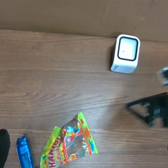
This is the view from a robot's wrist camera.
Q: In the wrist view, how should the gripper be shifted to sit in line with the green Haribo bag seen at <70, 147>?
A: left by 51 millimeters, then down by 291 millimeters
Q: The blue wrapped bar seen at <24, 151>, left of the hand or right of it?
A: left
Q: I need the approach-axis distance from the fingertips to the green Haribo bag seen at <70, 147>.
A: about 248 millimeters
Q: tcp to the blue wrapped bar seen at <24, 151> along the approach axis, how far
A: about 228 millimeters
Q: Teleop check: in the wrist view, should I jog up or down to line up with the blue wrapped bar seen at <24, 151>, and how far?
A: down by 288 millimeters
